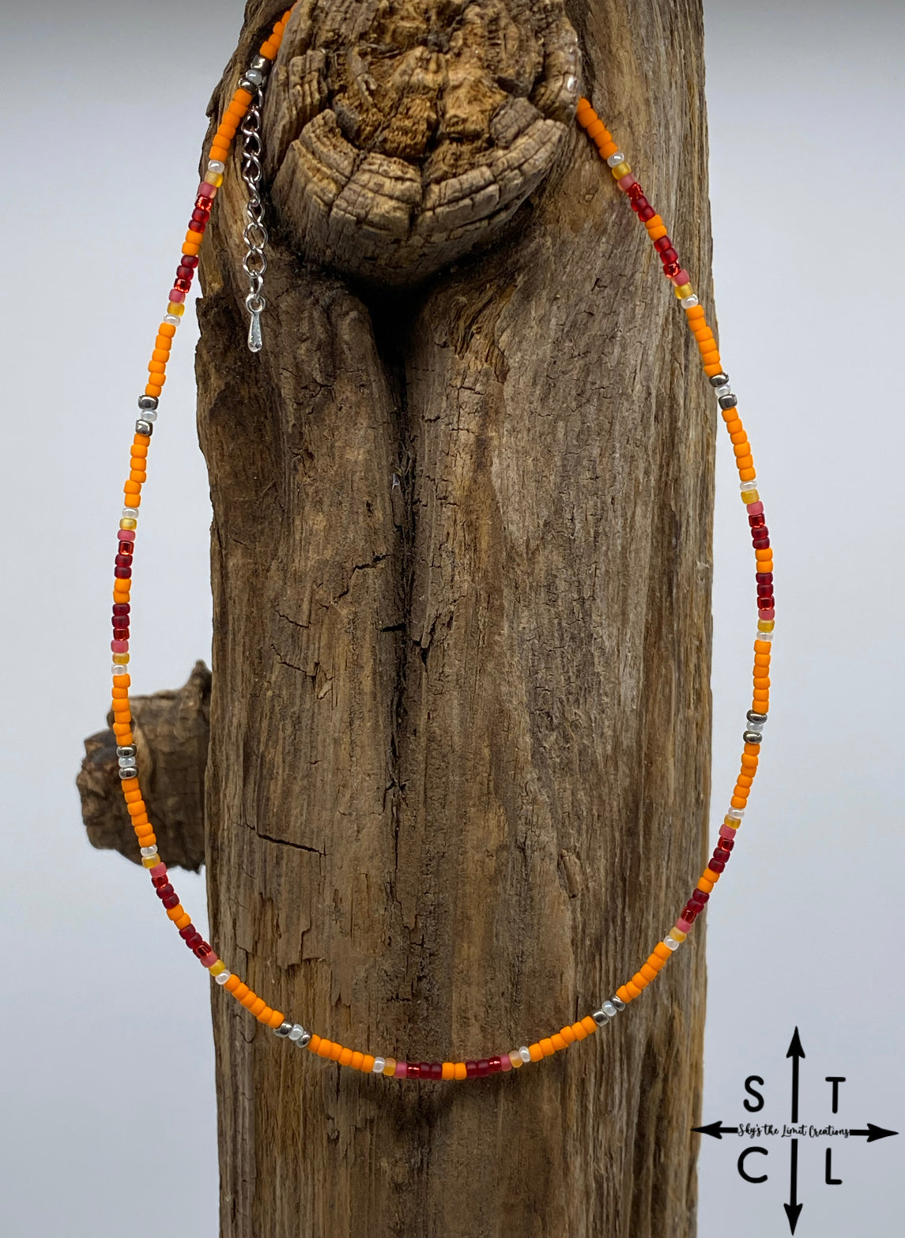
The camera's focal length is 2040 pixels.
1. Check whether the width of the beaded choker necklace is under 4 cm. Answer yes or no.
no
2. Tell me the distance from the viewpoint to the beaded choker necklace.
Roughly 31.0 cm.
